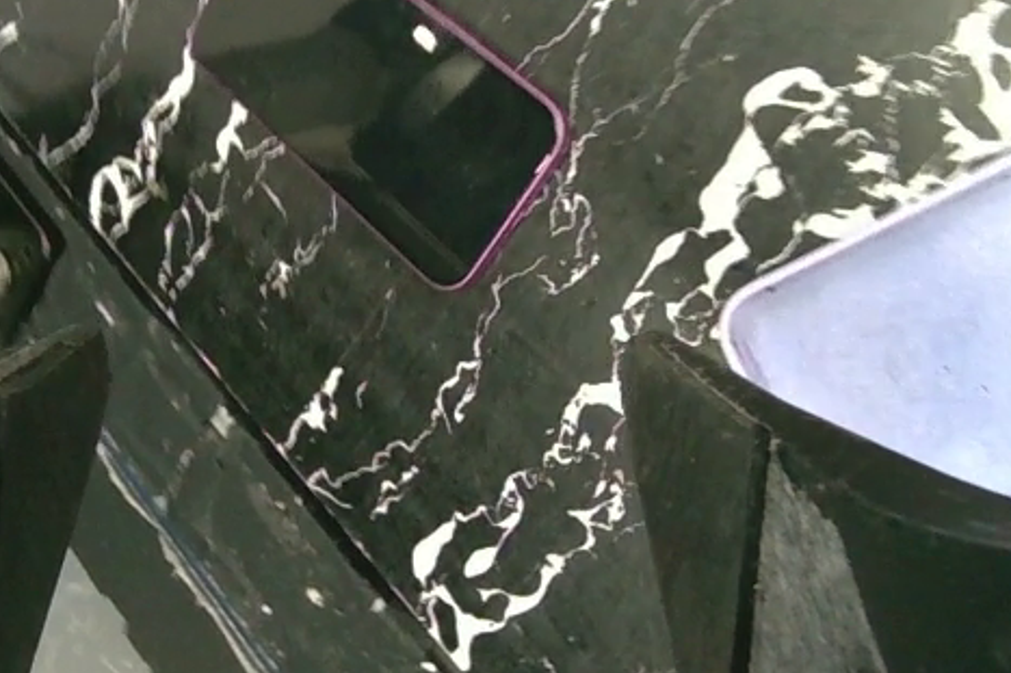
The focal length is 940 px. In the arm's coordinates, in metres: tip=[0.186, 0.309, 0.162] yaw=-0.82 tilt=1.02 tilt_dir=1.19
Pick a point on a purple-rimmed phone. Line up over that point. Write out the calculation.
Purple-rimmed phone: at (377, 120)
Where the gripper would land: (665, 299)
Error right in the image ≈ -0.097 m
Error up in the image ≈ 0.059 m
Image right, in the arm's axes = (cos(yaw), sin(yaw)) = (cos(-0.82), sin(-0.82)) = (0.682, -0.731)
Image up, in the arm's axes = (-sin(yaw), cos(yaw)) = (0.731, 0.682)
Move = error right × image right + error up × image up = -0.097 × (0.682, -0.731) + 0.059 × (0.731, 0.682) = (-0.023, 0.111) m
Target = tip + move = (0.186, 0.309) + (-0.023, 0.111) = (0.163, 0.420) m
Length of the move = √((-0.023)² + 0.111²) = 0.113 m
Lined up already (within 0.02 m)? 0.113 ≥ 0.02, so no
